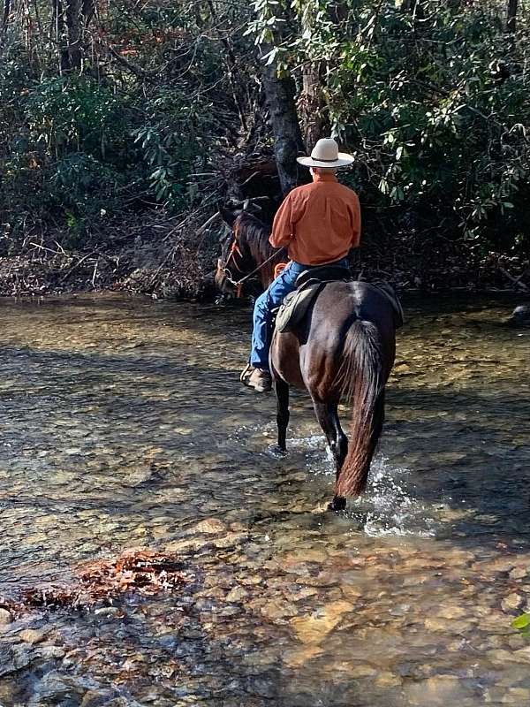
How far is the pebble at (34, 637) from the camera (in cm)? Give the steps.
Opposite edges: (19, 635), (46, 638)
Physical span ~ 14.7 cm
Span in the image = sqrt((46 - 19)**2 + (638 - 635)**2) = 27 px
Focal length ~ 850 px
Distance = focal length * physical span / span in the image = 850 * 14.7 / 27 = 462.8 cm
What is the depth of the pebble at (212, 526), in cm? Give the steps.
Opposite edges: (194, 527), (226, 526)
Physical span ~ 22.8 cm
Span in the image = sqrt((226 - 194)**2 + (527 - 526)**2) = 32 px
Distance = focal length * physical span / span in the image = 850 * 22.8 / 32 = 605.6 cm
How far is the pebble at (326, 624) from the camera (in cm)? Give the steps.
Opposite edges: (294, 632), (354, 608)
Physical span ~ 36.0 cm
Span in the image = sqrt((354 - 294)**2 + (632 - 608)**2) = 65 px
Distance = focal length * physical span / span in the image = 850 * 36.0 / 65 = 470.8 cm
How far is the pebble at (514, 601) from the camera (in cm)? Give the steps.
Opposite edges: (500, 603), (525, 603)
Physical span ~ 14.3 cm
Span in the image = 525 - 500 = 25 px
Distance = focal length * physical span / span in the image = 850 * 14.3 / 25 = 486.2 cm
